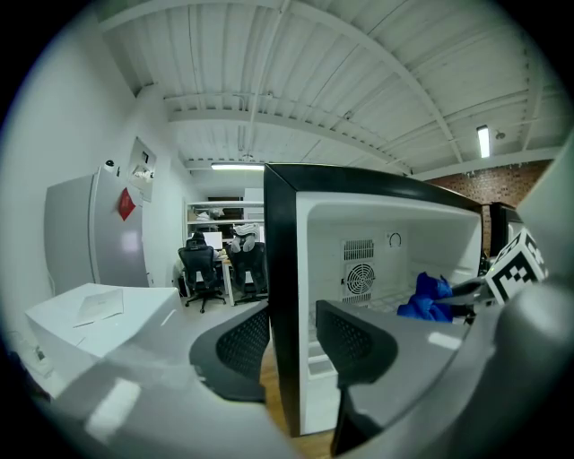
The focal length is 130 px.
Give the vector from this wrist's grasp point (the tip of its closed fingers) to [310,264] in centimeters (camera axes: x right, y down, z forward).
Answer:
(3.6, 1.9, 19.2)

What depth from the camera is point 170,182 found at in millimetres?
1948

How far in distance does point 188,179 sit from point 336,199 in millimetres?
4054

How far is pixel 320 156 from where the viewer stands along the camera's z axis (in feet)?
9.632

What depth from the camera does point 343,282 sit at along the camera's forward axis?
0.313m

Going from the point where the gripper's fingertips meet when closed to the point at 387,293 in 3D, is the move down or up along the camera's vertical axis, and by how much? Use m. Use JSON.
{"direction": "down", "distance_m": 0.124}

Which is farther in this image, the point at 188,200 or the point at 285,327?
the point at 188,200

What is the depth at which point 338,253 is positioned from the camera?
312 millimetres

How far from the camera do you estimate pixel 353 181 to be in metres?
0.091

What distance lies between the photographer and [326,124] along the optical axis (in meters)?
1.855

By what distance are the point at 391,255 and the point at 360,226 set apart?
133 millimetres

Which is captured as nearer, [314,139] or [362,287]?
[362,287]

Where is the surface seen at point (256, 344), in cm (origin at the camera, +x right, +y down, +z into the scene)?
(-2.2, 7.2, 7.1)

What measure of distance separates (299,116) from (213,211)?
117.58 inches

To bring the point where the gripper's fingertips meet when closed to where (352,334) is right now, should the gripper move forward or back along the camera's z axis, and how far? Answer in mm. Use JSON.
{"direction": "back", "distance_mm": 53}

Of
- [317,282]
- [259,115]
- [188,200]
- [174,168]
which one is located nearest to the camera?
[317,282]

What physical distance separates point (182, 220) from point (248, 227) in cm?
214.1

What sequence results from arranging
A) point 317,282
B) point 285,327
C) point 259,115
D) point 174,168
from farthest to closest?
point 174,168
point 259,115
point 317,282
point 285,327

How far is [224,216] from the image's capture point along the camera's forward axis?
3574 mm

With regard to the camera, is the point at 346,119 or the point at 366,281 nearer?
the point at 366,281

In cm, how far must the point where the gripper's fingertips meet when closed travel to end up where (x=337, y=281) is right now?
23.9

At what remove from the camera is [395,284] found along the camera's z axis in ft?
1.079

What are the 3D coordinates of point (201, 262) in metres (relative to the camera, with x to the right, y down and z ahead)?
(-1.319, 0.430, 1.751)

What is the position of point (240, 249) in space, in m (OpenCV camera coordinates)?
(-0.591, 0.196, 1.521)

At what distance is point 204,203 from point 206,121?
1.798 meters

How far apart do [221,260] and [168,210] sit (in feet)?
4.469

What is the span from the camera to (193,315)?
62.99 inches
